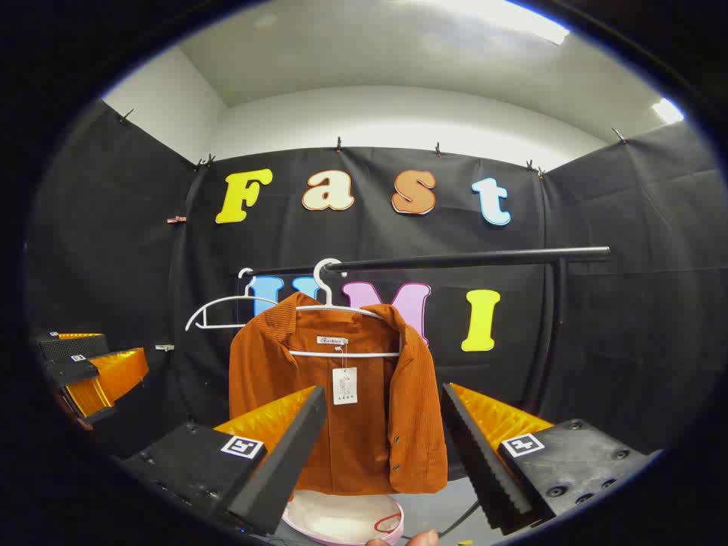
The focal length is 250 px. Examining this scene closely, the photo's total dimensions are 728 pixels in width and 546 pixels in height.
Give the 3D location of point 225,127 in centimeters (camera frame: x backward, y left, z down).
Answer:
(-122.5, 103.0, -119.5)

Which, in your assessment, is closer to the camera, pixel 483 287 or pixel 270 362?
pixel 270 362

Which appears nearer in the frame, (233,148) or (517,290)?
(517,290)

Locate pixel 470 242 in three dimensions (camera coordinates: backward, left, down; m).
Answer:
(-0.990, -0.468, -0.157)

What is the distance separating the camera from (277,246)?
1.008 m

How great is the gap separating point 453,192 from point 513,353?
89.9cm

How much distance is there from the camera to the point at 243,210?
1.015 meters

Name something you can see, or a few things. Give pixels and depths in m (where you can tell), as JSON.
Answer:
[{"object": "black horizontal rail", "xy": [456, 260], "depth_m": 0.286}, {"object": "rust-orange corduroy jacket", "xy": [343, 409], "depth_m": 0.411}, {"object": "white wire hanger", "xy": [331, 306]}]

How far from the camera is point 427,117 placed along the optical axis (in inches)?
49.21

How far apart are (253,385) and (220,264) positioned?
814mm

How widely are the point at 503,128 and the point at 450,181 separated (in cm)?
87.0

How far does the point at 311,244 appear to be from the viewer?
3.332 feet

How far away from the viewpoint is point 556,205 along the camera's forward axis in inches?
37.49

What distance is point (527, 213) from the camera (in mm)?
1003

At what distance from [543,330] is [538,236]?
0.526 m

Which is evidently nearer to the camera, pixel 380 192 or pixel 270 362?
pixel 270 362

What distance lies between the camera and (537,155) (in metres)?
1.140

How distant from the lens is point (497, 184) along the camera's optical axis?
1.044 m
